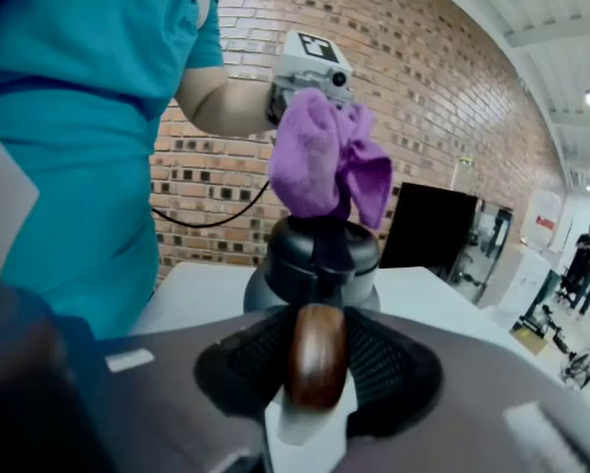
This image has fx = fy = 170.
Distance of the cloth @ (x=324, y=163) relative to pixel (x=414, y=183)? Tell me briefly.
Close to 89.7 cm.
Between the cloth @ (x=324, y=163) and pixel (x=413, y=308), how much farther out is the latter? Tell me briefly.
By about 26.4 cm.
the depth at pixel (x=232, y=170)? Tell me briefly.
Approximately 65.3 cm.
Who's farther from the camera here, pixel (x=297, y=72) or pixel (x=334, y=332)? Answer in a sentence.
The more distant is pixel (x=297, y=72).
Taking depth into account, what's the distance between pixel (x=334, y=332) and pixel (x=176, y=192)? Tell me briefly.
roughly 81.9 cm
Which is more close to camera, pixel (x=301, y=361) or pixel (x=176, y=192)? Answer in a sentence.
It looks like pixel (x=301, y=361) is nearer.
